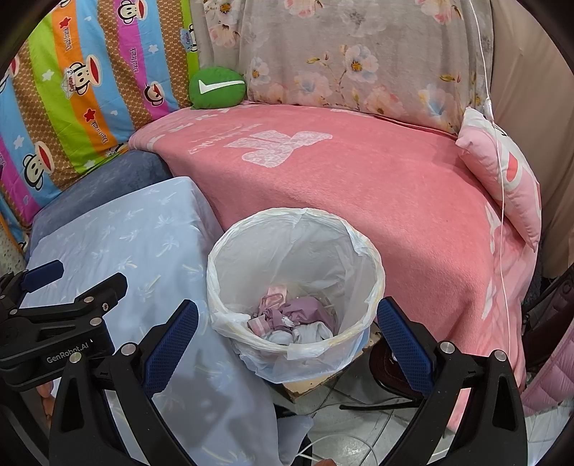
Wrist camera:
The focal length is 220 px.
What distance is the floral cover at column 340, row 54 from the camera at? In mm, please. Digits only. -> 661
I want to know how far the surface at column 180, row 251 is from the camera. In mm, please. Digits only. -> 344
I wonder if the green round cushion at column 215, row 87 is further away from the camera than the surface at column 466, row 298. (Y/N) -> Y
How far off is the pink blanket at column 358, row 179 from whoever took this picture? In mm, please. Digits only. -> 414
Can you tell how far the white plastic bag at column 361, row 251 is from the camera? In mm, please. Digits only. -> 324
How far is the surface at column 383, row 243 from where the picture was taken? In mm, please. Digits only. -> 323
